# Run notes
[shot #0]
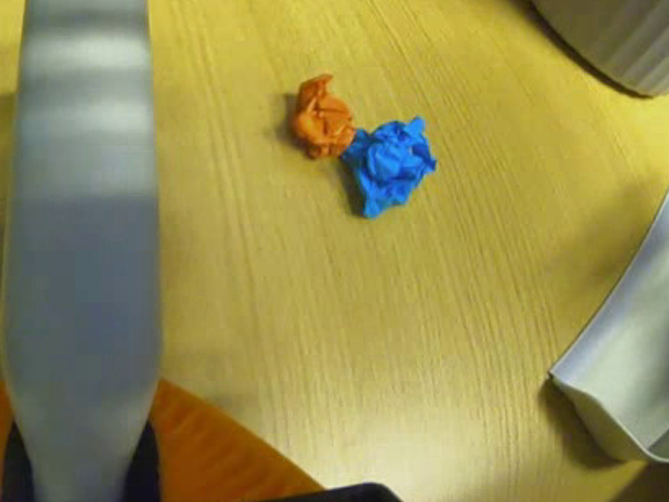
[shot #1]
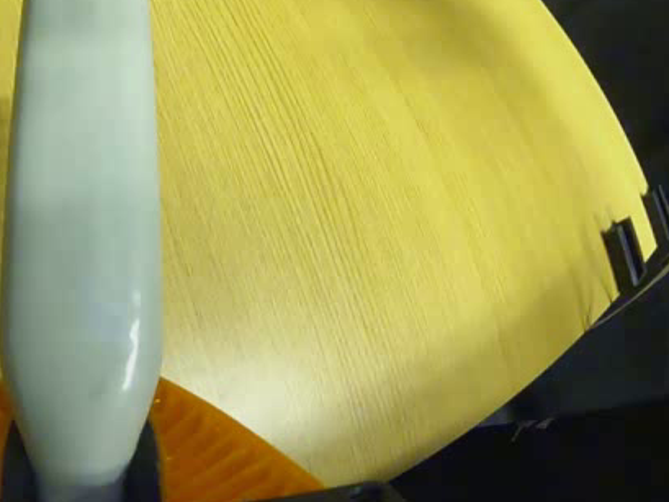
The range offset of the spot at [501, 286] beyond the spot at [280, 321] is 11.0 centimeters.
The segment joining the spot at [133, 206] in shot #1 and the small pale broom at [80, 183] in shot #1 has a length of 1.2 centimeters.
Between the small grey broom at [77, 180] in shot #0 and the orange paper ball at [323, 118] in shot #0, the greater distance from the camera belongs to the orange paper ball.
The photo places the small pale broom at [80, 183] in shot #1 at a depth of 9.5 centimeters.
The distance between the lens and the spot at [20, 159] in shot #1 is 9.2 centimeters.
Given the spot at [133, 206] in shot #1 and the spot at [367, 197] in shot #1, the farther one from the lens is the spot at [367, 197] in shot #1.
